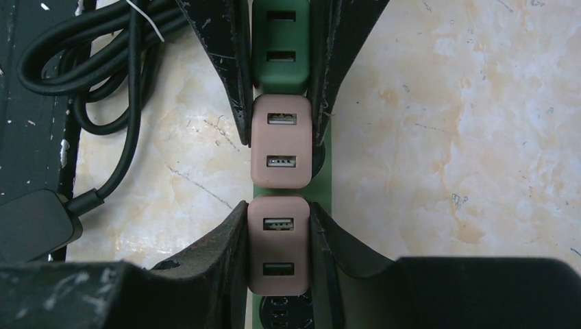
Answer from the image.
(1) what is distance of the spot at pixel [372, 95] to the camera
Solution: 8.2 inches.
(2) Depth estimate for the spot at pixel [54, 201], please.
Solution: 6.6 inches.
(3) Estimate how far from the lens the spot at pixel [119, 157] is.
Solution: 7.9 inches.
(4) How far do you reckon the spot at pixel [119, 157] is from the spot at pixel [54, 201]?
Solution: 1.8 inches.
